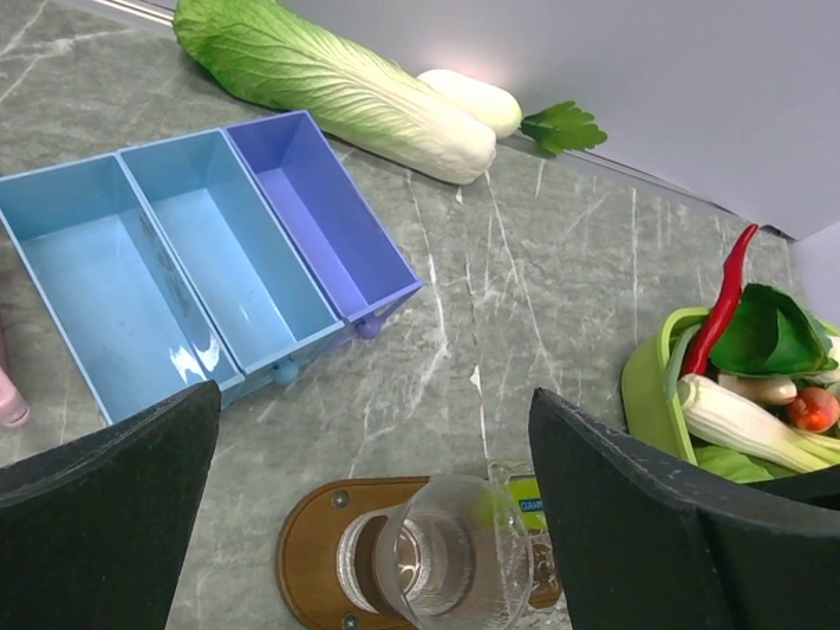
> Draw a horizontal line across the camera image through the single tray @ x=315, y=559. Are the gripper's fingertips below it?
No.
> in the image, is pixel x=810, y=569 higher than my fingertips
No.
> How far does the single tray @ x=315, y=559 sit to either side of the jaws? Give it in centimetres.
4.5 cm left.
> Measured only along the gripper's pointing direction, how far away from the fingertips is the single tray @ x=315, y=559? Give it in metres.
0.027 m.
